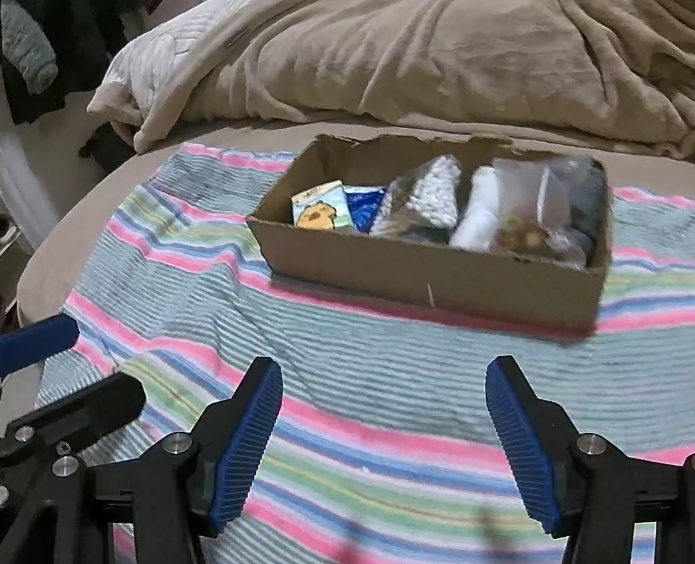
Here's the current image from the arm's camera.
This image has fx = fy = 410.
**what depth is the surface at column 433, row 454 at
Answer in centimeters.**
Roughly 22.3 cm.

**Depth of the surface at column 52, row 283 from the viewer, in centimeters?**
That's 48.1 cm.

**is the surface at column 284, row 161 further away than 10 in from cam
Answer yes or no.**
Yes

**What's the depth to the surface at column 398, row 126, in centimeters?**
I'd say 54.5 cm.

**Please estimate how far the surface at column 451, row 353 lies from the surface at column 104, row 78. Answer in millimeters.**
Close to 832 mm.

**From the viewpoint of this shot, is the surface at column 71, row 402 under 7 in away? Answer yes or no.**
Yes

